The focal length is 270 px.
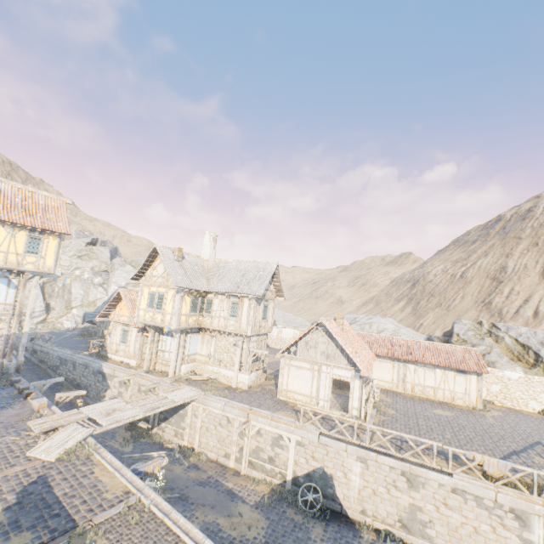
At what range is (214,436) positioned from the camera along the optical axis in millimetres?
17062

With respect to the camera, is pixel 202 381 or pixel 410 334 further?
pixel 410 334

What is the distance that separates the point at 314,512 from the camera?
529 inches

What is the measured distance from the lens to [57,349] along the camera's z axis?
81.9 ft

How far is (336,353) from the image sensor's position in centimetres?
1805

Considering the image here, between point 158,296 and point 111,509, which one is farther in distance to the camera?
point 158,296

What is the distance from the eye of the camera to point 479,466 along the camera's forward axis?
13.2 metres

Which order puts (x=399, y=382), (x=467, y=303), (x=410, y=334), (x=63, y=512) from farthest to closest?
(x=467, y=303), (x=410, y=334), (x=399, y=382), (x=63, y=512)

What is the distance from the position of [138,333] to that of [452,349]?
92.9 ft

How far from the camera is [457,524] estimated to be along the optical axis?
460 inches

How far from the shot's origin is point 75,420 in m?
12.6

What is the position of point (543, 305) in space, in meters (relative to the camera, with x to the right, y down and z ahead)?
(43.78, 5.41, 43.84)

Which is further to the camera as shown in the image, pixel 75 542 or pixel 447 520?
pixel 447 520

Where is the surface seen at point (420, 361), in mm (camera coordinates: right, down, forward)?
(12636, 7639, 23172)

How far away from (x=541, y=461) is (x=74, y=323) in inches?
2242

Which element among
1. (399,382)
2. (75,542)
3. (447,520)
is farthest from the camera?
(399,382)

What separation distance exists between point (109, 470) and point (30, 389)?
9129 millimetres

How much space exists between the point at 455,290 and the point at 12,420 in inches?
2838

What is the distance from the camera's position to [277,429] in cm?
1535

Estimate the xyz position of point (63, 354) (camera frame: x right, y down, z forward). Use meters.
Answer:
(-18.60, 7.39, 24.25)

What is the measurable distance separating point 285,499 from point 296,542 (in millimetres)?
2511

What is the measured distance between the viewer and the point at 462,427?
696 inches

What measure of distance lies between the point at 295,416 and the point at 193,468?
655cm
